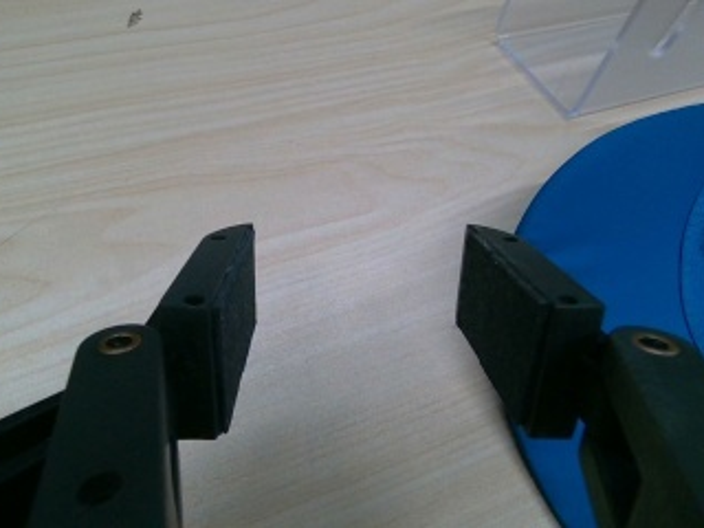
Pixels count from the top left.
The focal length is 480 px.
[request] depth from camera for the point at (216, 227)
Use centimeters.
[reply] Depth: 16.8 cm.
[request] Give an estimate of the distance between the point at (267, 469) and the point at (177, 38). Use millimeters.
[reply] My estimate is 202 mm.
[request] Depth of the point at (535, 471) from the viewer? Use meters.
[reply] That's 0.132 m.
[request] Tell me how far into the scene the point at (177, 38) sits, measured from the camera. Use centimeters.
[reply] The point at (177, 38) sits about 22.6 cm away.
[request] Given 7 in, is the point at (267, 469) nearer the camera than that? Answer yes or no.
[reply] Yes
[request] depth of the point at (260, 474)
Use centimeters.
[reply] Roughly 12.6 cm.
